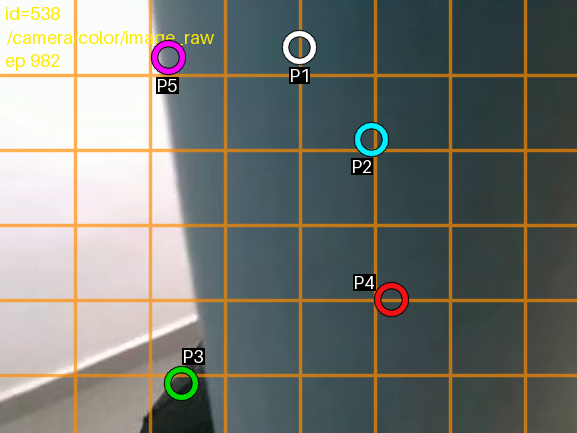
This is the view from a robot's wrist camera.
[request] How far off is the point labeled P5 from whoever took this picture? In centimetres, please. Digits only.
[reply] 5.1
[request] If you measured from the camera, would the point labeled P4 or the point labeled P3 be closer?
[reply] point labeled P4
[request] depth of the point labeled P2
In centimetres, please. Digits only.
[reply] 4.2
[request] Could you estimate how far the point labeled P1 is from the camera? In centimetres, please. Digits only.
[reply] 4.2
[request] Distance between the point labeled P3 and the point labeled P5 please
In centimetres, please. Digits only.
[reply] 5.1
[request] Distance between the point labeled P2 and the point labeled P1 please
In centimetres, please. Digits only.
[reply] 0.9
